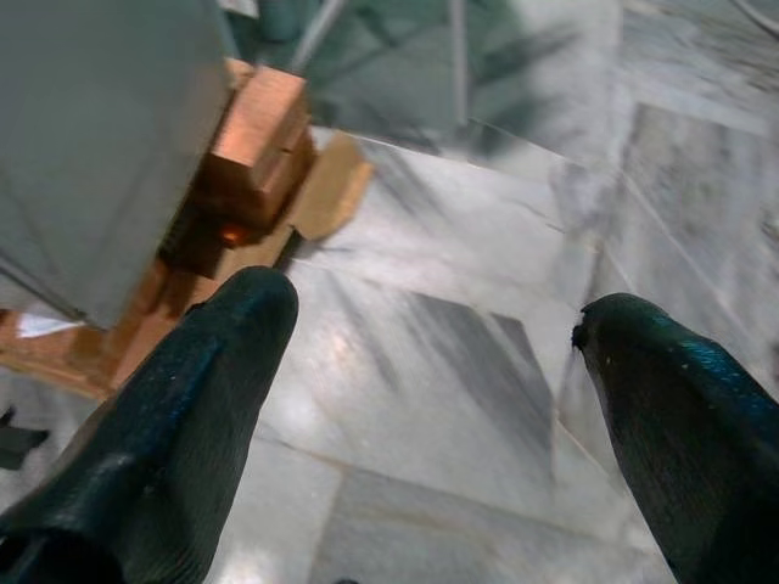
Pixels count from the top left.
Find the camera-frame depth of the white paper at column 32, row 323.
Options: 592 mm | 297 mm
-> 592 mm
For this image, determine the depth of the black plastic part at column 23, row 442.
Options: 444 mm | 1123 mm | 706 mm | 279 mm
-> 706 mm
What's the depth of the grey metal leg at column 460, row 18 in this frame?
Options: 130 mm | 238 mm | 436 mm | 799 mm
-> 799 mm
